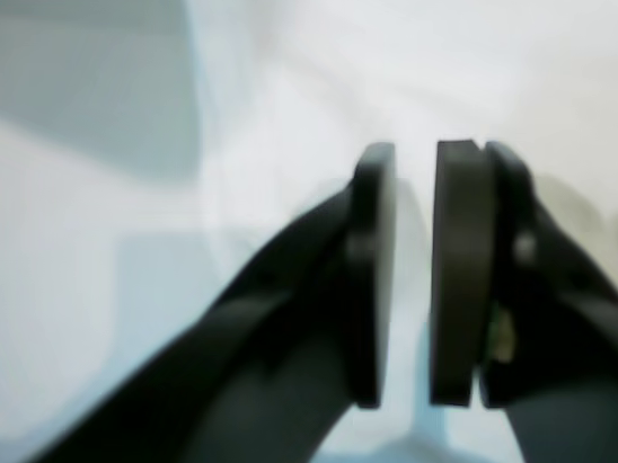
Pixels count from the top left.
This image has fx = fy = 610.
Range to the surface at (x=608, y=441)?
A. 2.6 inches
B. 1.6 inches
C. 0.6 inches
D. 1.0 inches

A

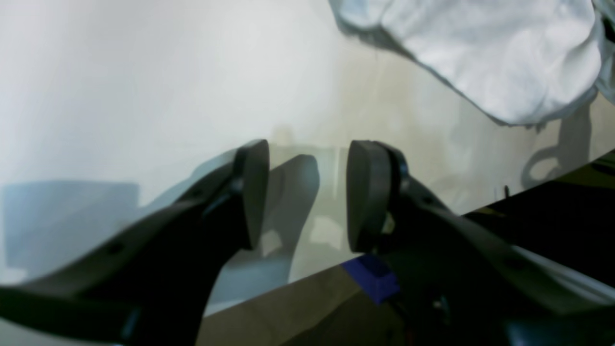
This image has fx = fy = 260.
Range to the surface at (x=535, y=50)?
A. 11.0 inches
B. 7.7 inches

B

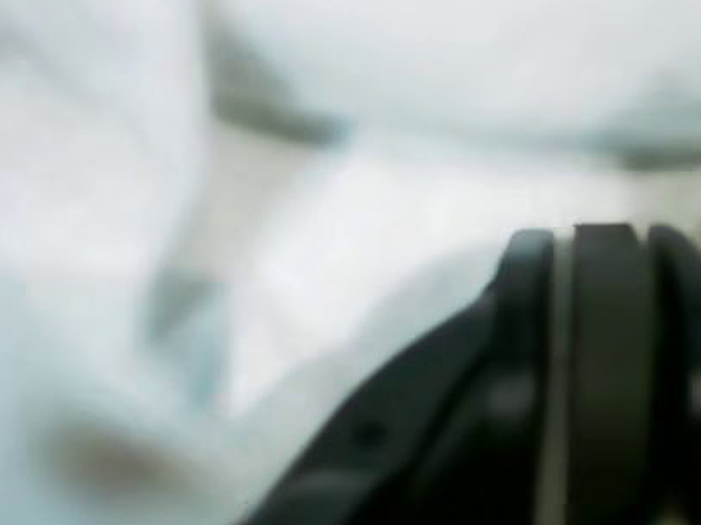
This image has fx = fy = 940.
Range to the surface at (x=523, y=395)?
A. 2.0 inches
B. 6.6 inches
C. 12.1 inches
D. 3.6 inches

D

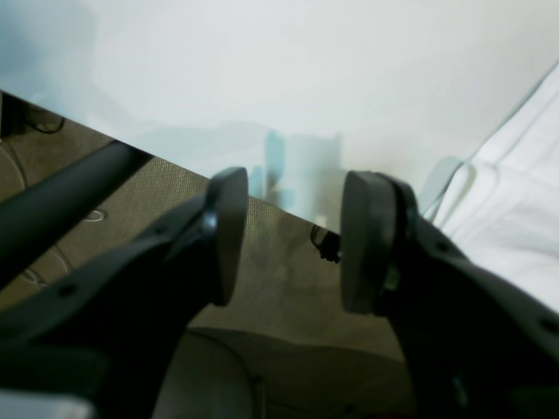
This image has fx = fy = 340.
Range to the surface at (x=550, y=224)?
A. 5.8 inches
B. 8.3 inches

B

